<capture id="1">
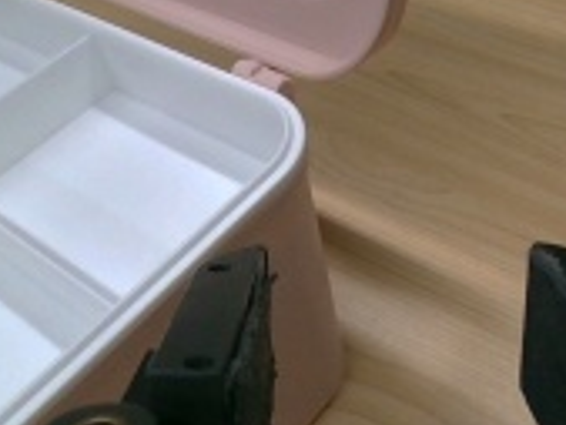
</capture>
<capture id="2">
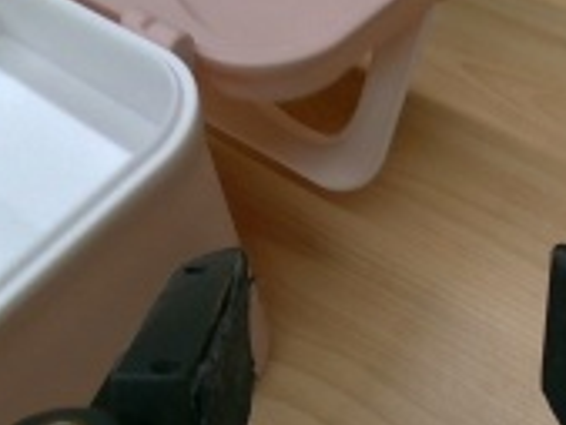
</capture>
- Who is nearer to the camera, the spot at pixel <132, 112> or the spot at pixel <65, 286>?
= spot at pixel <65, 286>
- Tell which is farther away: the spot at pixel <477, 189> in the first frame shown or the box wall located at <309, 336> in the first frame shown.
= spot at pixel <477, 189> in the first frame shown
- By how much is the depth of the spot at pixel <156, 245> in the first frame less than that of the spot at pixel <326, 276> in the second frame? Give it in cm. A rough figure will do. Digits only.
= 7
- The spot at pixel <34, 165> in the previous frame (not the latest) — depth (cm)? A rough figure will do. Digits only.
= 26
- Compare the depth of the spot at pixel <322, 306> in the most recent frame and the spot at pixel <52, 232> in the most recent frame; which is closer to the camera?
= spot at pixel <52, 232> in the most recent frame
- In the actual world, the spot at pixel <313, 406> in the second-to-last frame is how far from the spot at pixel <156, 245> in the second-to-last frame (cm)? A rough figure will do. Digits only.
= 10
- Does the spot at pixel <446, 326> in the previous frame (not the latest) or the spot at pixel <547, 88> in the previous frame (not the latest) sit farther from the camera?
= spot at pixel <547, 88> in the previous frame (not the latest)
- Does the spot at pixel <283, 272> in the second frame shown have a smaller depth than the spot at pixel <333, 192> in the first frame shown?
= yes
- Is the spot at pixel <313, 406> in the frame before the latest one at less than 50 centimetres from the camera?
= yes
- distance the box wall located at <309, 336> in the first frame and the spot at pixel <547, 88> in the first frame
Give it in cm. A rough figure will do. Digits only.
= 22
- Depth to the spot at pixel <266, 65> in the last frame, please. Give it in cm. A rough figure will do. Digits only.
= 20
